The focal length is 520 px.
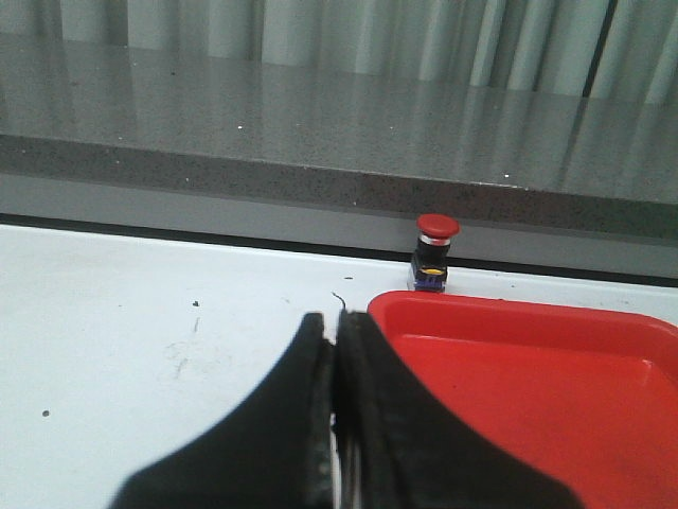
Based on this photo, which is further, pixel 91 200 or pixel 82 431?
pixel 91 200

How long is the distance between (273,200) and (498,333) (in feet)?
0.818

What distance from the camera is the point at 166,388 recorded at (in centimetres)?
35.1

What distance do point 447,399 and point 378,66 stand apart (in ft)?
2.922

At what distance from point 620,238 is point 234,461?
56.2 cm

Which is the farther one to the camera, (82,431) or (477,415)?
(477,415)

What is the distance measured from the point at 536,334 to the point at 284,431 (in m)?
0.398

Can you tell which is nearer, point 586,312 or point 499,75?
point 586,312

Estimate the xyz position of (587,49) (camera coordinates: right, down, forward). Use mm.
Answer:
(518, -380, 1096)

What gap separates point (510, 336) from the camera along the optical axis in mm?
429

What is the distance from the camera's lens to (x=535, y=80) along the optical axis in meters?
1.152

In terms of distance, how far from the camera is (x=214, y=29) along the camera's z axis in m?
1.067

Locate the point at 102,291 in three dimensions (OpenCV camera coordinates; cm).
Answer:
(-20.4, 5.1, 44.8)

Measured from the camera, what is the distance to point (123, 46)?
3.644ft

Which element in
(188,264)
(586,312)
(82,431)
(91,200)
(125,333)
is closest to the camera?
(82,431)

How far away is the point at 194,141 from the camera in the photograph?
542mm

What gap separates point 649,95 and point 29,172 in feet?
3.823

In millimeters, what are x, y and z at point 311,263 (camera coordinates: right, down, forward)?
(-28, 33, 527)

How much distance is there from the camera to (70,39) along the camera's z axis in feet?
3.582

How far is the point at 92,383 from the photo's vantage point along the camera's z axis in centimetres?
35.0

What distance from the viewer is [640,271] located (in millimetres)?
559

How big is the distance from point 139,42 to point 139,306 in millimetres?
831

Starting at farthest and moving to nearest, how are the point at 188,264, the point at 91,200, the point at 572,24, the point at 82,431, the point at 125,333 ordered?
the point at 572,24
the point at 91,200
the point at 188,264
the point at 125,333
the point at 82,431
